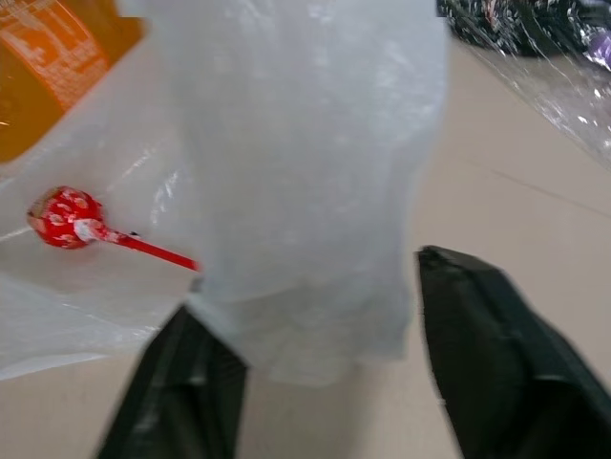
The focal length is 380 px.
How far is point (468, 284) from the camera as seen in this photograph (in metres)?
0.07

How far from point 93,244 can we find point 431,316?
135 millimetres

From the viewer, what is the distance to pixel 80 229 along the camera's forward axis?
0.15m

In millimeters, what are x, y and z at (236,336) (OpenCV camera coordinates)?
(-12, 20, 71)

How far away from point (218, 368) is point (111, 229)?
117mm

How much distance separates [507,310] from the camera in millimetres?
66

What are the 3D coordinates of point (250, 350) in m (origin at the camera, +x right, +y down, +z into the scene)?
(-0.010, 0.024, 0.075)

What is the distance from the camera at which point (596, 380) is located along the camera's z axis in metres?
0.06

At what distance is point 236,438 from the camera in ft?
0.23

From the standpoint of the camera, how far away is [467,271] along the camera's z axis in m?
0.07

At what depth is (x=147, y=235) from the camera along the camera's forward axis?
0.16 metres

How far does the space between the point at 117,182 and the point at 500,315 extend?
0.16 metres

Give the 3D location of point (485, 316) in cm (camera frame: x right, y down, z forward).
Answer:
(3.3, 1.5, 6.6)

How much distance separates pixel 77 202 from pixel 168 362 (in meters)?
0.12

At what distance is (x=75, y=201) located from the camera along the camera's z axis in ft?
0.51

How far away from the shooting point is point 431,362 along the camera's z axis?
0.299ft
